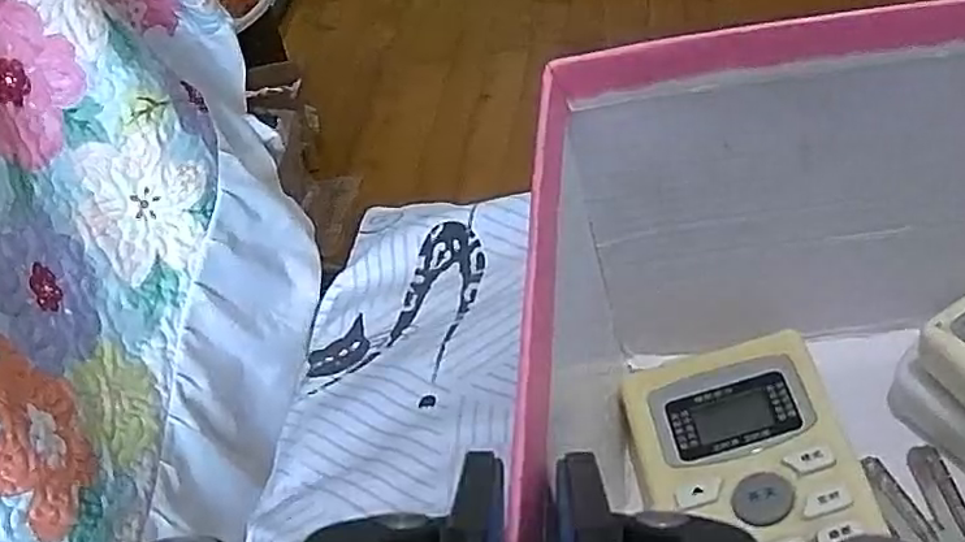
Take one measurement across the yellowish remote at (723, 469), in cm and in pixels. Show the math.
Actual size: about 5.5 cm
Opposite edges: (643, 492), (845, 436)
Size in pixels = sqrt((845 - 643)^2 + (492 - 436)^2) = 210 px
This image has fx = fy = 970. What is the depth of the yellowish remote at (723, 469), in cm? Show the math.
Depth = focal length * actual size / size in pixels = 970 * 5.5 / 210 = 25.4 cm
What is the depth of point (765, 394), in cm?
25.7
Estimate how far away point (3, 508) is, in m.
0.702
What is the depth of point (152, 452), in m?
0.921
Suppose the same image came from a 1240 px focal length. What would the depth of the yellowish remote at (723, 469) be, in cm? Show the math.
Depth = focal length * actual size / size in pixels = 1240 * 5.5 / 210 = 32.5 cm
